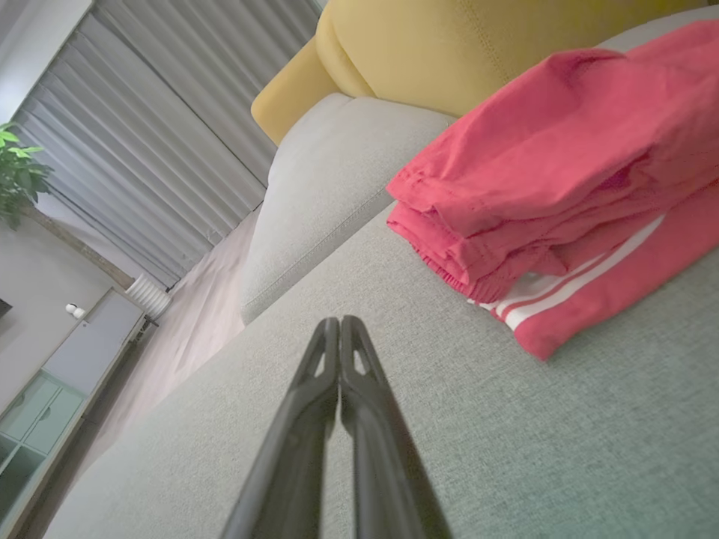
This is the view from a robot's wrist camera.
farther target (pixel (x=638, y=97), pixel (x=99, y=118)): Pixel (x=99, y=118)
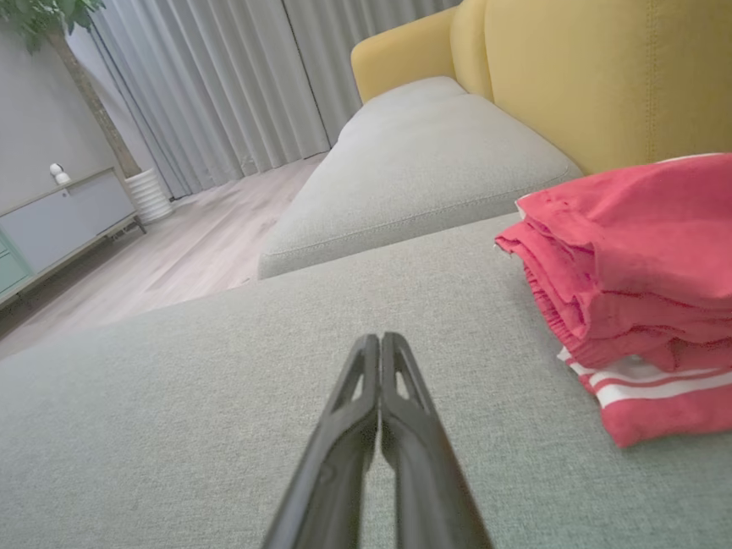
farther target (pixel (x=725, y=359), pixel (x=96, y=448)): Pixel (x=96, y=448)
